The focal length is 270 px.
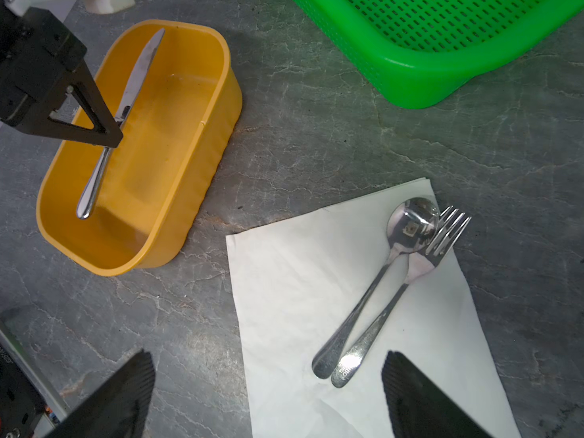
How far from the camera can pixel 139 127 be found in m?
0.327

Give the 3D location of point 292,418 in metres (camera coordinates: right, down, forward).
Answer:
(0.000, 0.155, 0.226)

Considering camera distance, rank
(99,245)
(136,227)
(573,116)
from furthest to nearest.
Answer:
(136,227)
(99,245)
(573,116)

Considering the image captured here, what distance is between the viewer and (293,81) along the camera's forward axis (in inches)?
11.80

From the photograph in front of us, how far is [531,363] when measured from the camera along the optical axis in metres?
0.210

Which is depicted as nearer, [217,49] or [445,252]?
[445,252]

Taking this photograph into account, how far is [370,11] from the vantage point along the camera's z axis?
11.45 inches

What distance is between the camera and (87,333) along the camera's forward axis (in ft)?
0.939

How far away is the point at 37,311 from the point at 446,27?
1.795 feet

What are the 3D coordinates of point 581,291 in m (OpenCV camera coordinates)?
(0.205, 0.048, 0.214)

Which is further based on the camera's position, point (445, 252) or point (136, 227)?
point (136, 227)

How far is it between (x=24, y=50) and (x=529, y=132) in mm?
364

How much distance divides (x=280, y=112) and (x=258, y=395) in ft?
0.861

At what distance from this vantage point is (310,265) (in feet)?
0.824

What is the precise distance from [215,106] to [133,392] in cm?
21.5

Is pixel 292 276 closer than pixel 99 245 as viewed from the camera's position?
Yes

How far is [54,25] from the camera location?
14.3 centimetres

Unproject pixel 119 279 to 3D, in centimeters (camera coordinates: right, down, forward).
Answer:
(-19.9, 6.6, 29.1)

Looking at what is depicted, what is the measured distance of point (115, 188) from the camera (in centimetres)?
31.7

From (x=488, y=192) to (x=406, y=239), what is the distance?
0.247ft

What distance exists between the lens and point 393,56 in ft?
0.569

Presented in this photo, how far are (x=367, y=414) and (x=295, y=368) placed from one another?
0.203 feet

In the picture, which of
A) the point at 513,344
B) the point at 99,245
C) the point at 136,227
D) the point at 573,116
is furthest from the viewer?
the point at 136,227
